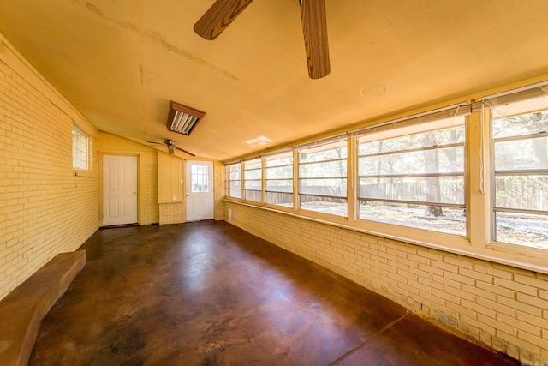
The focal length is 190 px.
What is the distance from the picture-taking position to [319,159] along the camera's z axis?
3.28 metres

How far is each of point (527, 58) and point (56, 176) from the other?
17.1 feet

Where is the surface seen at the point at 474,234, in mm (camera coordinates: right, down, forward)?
(1780, 455, 1680)

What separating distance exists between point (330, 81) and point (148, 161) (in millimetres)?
6237

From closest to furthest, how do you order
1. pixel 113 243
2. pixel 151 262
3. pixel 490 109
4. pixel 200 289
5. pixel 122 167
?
pixel 490 109 → pixel 200 289 → pixel 151 262 → pixel 113 243 → pixel 122 167

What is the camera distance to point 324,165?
3.17 metres

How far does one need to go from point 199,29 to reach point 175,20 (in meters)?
0.65

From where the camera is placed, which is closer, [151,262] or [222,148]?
[151,262]

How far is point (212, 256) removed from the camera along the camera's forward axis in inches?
138

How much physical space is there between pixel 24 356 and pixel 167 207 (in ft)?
16.7

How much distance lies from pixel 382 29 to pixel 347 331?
2.36 meters

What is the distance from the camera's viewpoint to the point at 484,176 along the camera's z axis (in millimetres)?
1652

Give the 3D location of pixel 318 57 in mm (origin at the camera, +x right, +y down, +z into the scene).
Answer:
(222, -623, 938)

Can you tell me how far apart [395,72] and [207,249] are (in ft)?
13.1

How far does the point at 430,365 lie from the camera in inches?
56.2

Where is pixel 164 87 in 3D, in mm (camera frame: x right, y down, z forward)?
(-1281, -1116, 2225)

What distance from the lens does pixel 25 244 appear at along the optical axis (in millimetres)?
2076

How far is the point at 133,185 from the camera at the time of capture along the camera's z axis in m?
5.93

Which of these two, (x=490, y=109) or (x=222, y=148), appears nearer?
(x=490, y=109)

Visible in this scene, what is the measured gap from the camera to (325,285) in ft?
8.21

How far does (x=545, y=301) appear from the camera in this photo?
1.37m

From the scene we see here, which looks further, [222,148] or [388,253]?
[222,148]

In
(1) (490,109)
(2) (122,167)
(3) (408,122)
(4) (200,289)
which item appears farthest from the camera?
(2) (122,167)
